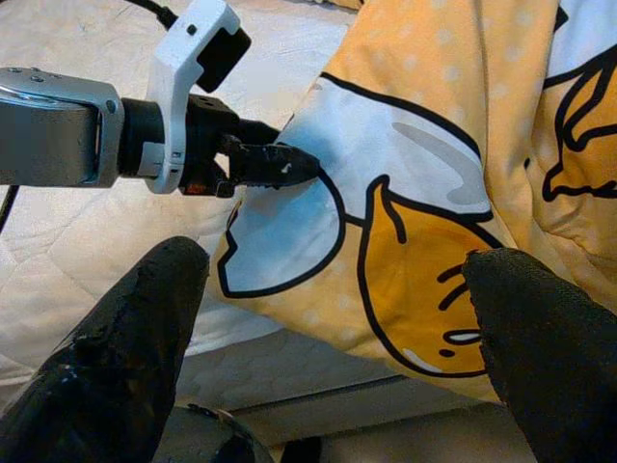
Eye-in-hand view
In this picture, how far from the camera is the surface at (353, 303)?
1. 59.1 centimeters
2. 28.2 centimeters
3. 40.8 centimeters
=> 2. 28.2 centimeters
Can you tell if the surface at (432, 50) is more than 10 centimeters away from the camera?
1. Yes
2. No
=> 1. Yes
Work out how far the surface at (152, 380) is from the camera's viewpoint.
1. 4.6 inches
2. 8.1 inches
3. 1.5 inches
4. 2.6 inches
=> 4. 2.6 inches
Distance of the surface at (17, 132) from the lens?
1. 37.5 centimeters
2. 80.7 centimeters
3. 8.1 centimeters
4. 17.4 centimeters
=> 4. 17.4 centimeters
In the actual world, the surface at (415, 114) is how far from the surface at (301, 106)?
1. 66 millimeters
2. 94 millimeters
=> 2. 94 millimeters
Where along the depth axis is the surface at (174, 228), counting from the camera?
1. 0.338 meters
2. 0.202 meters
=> 1. 0.338 meters
